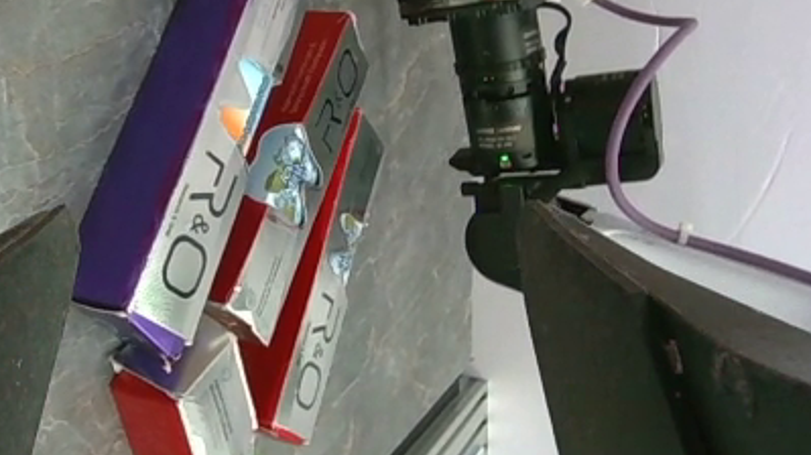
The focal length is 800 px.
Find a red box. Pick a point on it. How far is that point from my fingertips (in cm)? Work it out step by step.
Where the fingertips would meet: at (295, 226), depth ≈ 14.9 cm
Red box: at (289, 368), depth ≈ 40.7 cm
Forward = object depth - fingertip depth = 40.7 - 14.9 = 25.8 cm
Right of the fingertips ≈ -0.6 cm
Down from the fingertips ≈ 10.5 cm
Distance = sqrt(forward^2 + right^2 + down^2) = sqrt(25.8^2 + (-0.6)^2 + 10.5^2) = 27.9 cm
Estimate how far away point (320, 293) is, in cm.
43.3
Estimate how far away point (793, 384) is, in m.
0.068
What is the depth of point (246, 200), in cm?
39.1
